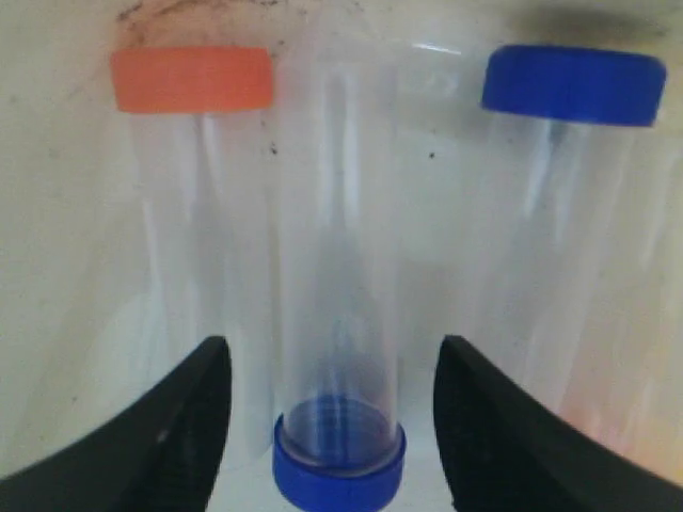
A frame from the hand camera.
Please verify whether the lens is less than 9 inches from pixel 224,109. Yes.
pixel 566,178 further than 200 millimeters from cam No.
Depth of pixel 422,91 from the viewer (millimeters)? 127 millimeters.
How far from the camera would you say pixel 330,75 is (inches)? 5.0 inches.
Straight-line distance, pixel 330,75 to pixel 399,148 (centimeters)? 2.5 centimeters.
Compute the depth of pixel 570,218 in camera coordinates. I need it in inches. 5.2 inches.
